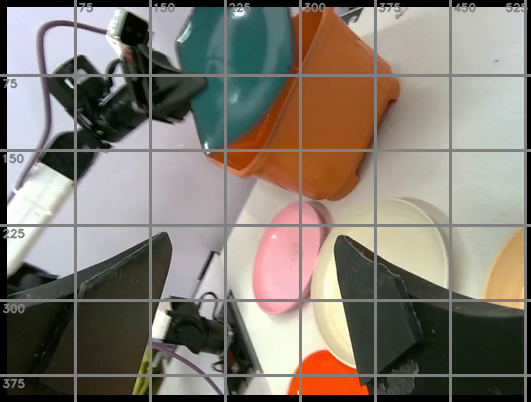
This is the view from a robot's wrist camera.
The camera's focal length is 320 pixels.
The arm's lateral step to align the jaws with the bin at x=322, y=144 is 82 mm right.
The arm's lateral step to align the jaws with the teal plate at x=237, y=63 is 26 mm left.
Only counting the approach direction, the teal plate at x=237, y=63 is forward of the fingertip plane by 255 mm.
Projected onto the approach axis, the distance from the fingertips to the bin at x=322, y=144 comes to 257 mm.
